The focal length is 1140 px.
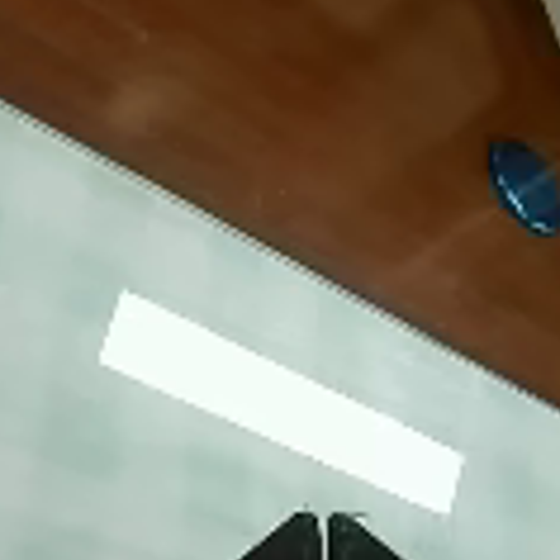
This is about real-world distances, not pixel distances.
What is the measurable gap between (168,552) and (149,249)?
16.0 centimetres

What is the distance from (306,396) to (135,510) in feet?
0.456

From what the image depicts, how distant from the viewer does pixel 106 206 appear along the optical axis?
58.7 cm

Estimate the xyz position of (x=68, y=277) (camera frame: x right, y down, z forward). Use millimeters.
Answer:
(-100, -1, 550)

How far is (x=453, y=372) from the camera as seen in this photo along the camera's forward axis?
2.353ft

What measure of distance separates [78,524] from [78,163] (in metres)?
0.190

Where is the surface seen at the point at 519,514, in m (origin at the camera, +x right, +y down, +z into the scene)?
(0.150, 0.147, 0.697)

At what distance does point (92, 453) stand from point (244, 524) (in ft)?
0.287

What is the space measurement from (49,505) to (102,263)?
0.431 ft

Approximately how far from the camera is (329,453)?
61.2 centimetres

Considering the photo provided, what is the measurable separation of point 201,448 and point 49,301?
10.1 cm

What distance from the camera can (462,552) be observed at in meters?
0.647

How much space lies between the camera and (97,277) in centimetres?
56.1

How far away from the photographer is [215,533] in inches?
21.19

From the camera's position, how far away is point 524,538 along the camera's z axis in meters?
0.691

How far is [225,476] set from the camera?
0.558 meters

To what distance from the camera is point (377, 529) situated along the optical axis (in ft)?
2.000

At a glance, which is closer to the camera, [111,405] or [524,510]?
[111,405]

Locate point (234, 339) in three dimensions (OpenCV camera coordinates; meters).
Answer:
(-0.024, 0.031, 0.604)
